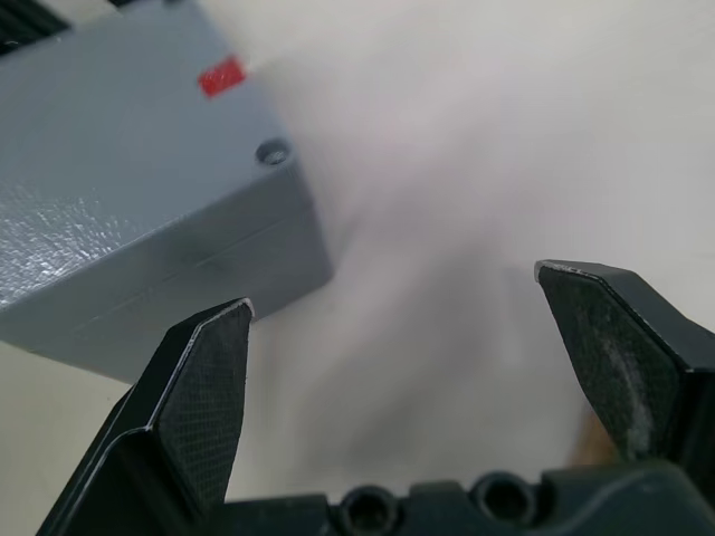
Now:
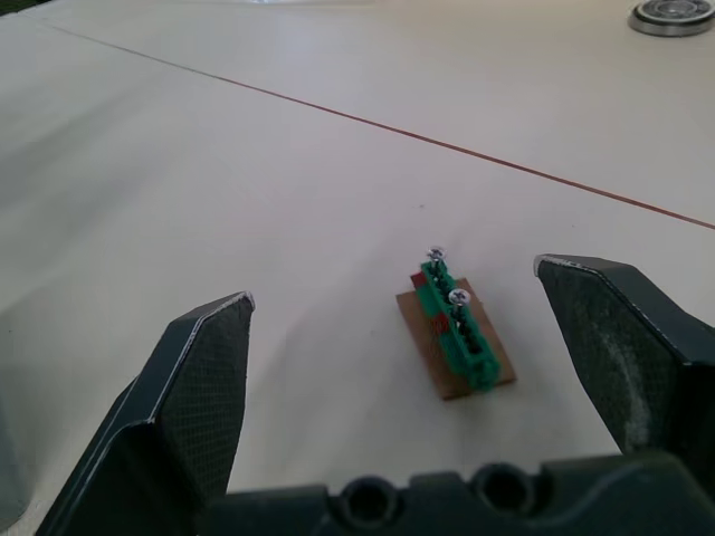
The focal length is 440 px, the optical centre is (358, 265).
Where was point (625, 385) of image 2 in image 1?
on the gripper
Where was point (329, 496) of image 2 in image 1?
on the gripper
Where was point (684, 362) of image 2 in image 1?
on the gripper
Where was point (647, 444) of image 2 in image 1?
on the gripper
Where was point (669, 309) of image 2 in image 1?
on the gripper
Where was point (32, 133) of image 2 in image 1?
out of view
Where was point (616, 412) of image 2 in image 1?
on the gripper
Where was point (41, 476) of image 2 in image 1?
[356, 274]
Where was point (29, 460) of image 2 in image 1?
[341, 256]
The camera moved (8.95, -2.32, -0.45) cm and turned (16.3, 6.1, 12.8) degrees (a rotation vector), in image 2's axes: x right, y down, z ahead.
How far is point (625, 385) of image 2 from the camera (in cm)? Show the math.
In image 1: it moves with the camera, so can't triangulate
Depth by eye ≈ 6.9 cm
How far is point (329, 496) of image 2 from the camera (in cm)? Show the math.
In image 1: it moves with the camera, so can't triangulate
Depth by eye ≈ 5.6 cm
